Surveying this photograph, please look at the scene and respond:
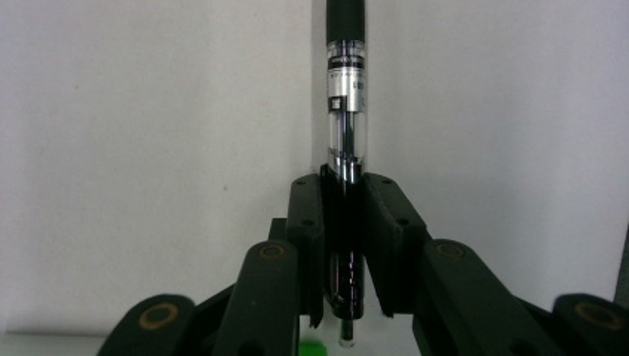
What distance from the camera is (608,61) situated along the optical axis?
0.357ft

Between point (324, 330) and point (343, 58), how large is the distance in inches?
3.55

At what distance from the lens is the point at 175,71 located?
4.19 inches

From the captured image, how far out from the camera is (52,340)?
115 mm

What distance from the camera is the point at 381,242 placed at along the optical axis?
0.075 metres

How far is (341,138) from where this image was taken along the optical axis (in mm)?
87

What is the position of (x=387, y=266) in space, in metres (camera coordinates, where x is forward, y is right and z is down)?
(0.071, 0.016, 0.019)

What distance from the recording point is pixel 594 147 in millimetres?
112

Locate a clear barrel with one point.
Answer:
[344,111]

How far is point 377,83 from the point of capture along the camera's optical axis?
0.108 metres

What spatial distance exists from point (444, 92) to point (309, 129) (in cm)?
4.7

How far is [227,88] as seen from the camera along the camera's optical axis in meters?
0.107

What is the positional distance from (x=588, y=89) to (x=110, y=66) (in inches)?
6.37

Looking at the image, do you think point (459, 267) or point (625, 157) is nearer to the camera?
point (459, 267)

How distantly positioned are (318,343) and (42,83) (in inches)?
5.02

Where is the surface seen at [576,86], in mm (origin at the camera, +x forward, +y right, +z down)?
(109, 90, -31)
